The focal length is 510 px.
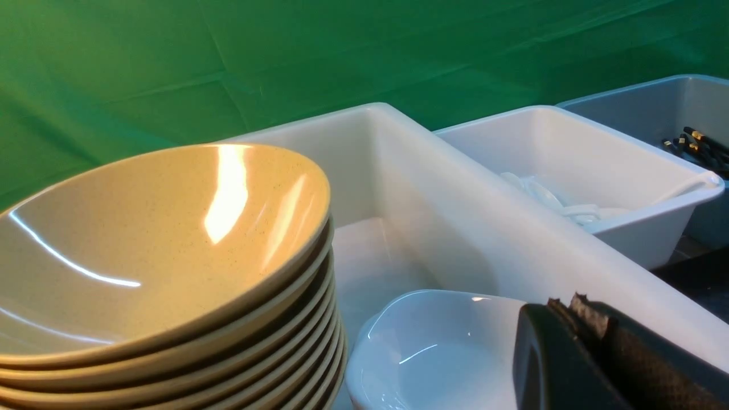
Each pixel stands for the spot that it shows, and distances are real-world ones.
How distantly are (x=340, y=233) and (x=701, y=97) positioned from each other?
0.536 metres

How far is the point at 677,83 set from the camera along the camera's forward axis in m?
0.731

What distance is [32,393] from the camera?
0.229 meters

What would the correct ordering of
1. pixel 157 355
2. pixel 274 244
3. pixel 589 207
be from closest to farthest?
pixel 157 355
pixel 274 244
pixel 589 207

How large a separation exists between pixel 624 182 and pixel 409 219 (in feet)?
0.774

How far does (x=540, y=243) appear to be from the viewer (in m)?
0.349

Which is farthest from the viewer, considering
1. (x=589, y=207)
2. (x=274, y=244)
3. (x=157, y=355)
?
(x=589, y=207)

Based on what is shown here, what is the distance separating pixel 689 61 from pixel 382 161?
486 mm

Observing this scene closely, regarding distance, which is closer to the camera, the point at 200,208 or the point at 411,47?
the point at 200,208

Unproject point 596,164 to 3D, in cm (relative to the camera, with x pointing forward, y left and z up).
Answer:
(60.6, -26.9, 5.5)

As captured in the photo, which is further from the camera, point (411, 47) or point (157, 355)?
point (411, 47)

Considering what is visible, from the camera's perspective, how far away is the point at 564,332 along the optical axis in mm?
100

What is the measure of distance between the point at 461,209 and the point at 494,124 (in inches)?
10.85

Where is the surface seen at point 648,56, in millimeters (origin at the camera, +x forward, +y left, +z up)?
(730, -398, 220)

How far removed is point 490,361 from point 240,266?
0.186 meters

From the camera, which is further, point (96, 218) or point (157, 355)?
point (96, 218)

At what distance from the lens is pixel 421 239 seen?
56.9 centimetres

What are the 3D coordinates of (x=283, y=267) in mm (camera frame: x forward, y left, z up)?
(253, 41, -28)

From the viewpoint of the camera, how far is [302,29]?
61.9 centimetres

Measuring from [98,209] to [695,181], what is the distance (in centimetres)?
49.9

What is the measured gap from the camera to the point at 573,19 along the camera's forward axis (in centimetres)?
68.2

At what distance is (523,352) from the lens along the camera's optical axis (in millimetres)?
111

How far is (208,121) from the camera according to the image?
0.648 meters
